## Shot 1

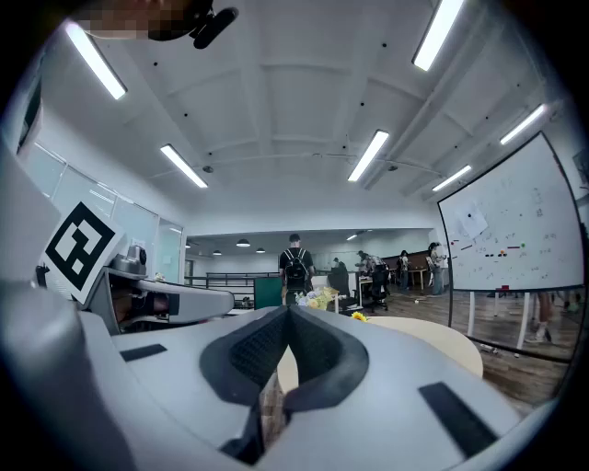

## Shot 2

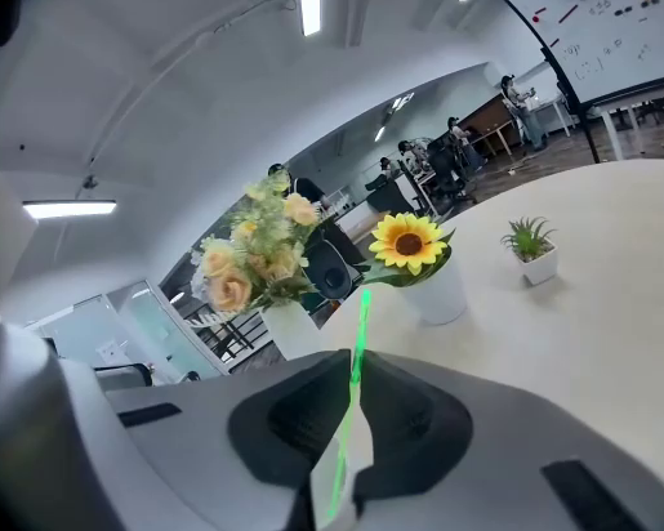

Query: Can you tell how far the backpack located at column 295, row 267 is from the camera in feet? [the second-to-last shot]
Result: Roughly 6 feet from the viewpoint.
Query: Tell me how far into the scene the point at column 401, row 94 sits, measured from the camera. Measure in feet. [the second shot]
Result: Estimated at 7 feet.
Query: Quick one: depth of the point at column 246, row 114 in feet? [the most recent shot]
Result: I'd say 8 feet.
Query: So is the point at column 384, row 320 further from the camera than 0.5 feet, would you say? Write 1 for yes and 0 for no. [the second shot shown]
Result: 1
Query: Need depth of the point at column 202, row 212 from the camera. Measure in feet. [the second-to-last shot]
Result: 11 feet.
